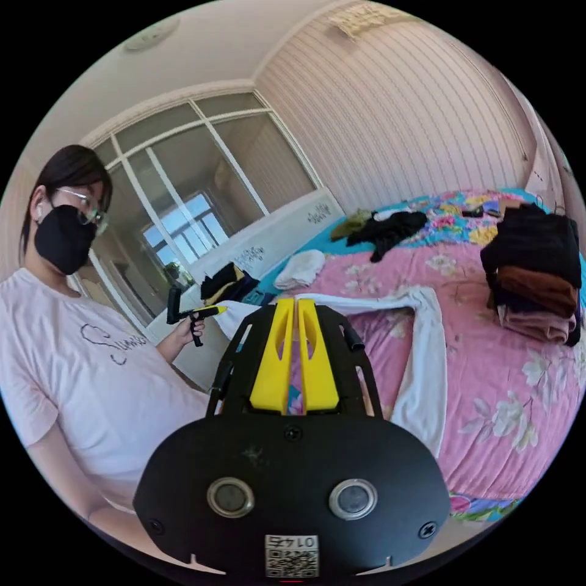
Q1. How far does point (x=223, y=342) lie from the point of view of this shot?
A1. 2.10 m

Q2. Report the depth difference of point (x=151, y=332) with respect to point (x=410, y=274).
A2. 0.80 m

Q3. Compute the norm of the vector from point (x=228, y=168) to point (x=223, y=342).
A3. 2.25 m

